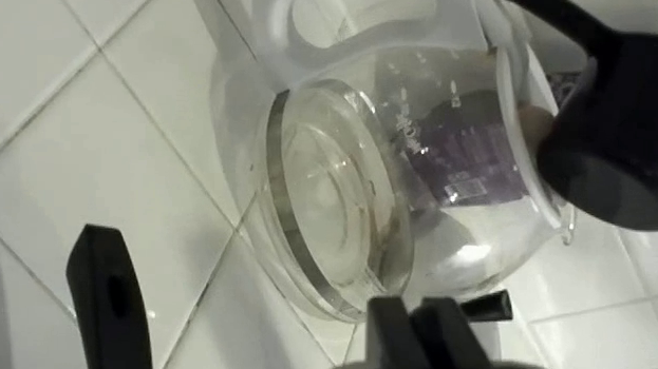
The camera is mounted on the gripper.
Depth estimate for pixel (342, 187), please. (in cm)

50.2

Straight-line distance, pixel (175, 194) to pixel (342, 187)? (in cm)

15.2

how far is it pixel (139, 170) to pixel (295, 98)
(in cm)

10.7

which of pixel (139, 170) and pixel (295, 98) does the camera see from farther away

pixel (295, 98)

